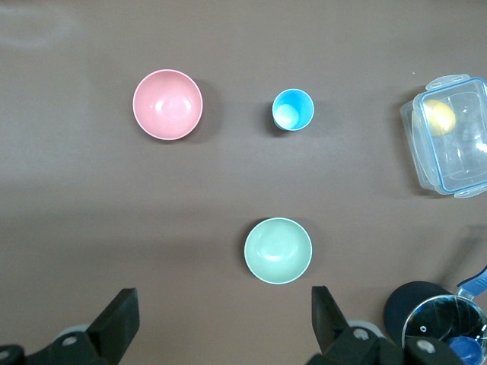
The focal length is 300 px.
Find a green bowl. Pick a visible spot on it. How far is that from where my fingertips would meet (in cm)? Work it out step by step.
Where the fingertips would meet: pixel (225, 290), depth: about 16.4 cm
Green bowl: pixel (278, 251), depth: about 62.1 cm
Ahead = object depth - fingertip depth = 62.1 - 16.4 = 45.7 cm
Right of the fingertips: about 8.0 cm
Down from the fingertips: about 8.3 cm
Straight-line distance = sqrt(ahead^2 + right^2 + down^2) = sqrt(45.7^2 + 8.0^2 + 8.3^2) = 47.1 cm
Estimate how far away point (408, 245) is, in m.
0.63
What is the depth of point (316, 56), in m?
0.61
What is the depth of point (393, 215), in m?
0.63
